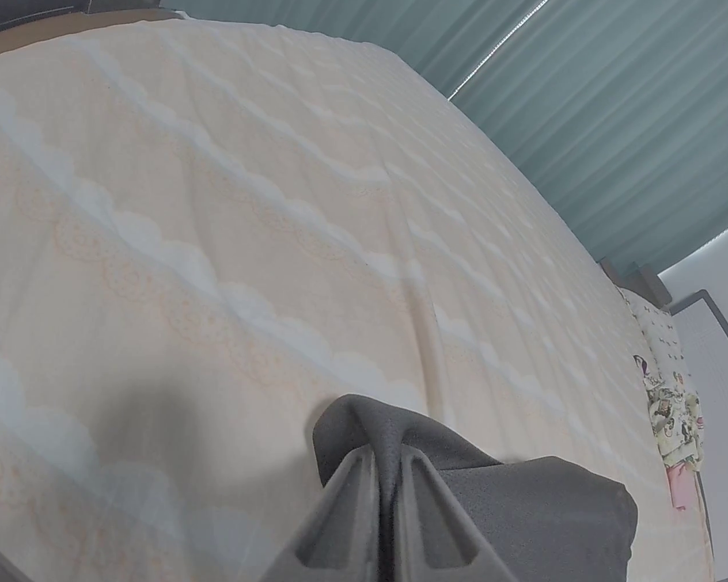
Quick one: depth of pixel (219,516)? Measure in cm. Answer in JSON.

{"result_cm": 7.1}

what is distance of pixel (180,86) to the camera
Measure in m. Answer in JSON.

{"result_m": 0.162}

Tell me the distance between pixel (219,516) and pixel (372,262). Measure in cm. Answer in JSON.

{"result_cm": 14.3}

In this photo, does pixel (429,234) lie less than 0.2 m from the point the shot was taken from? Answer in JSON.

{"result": false}

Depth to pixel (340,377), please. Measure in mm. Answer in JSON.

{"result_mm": 123}

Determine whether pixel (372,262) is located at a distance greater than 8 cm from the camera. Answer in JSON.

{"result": true}

